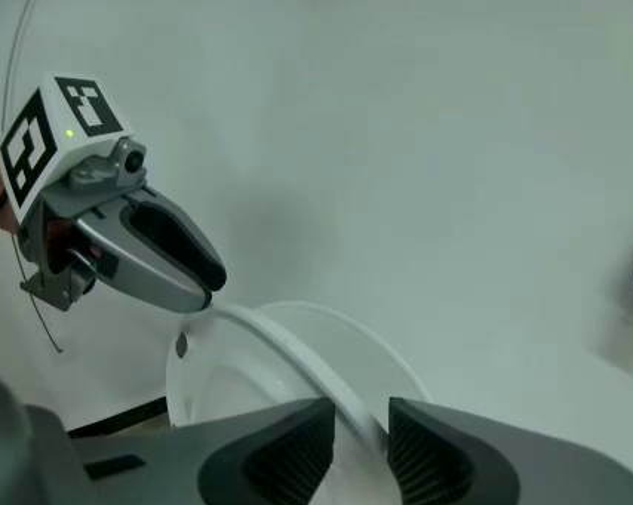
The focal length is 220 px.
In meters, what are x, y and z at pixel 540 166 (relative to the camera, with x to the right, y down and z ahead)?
(0.336, -0.156, 0.240)

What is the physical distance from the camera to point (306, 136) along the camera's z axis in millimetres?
426

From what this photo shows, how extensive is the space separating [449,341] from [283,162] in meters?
0.419

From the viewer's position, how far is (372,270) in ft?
1.029

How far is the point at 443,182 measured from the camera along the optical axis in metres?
0.296

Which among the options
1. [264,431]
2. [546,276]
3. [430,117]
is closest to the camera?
[264,431]

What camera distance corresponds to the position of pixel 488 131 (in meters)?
0.283

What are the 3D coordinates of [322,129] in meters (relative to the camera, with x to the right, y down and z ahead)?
(0.004, -0.234, 0.415)

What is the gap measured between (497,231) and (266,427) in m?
0.341

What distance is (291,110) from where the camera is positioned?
1.527 feet

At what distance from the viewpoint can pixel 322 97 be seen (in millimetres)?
442

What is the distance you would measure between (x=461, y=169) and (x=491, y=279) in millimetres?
172

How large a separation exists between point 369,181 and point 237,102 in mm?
446

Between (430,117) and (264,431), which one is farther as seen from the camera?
(430,117)

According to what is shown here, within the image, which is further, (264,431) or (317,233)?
(317,233)

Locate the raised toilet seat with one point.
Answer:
[264,338]

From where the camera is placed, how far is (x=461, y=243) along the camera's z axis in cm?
26.9

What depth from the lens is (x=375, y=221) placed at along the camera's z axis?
32.8 cm
